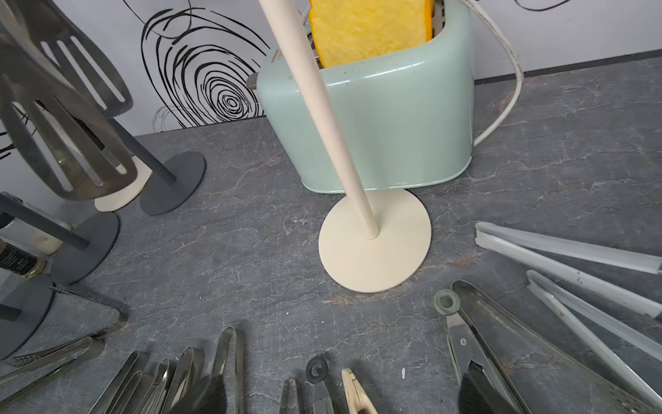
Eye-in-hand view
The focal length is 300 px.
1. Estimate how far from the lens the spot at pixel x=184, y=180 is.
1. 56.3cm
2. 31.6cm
1
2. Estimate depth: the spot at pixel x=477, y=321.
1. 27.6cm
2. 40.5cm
1
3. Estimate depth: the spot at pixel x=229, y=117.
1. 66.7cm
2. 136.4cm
1
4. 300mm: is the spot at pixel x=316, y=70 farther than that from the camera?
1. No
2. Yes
1
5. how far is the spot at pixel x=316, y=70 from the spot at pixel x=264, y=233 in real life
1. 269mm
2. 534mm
1
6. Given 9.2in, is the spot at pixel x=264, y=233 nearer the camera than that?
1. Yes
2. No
2
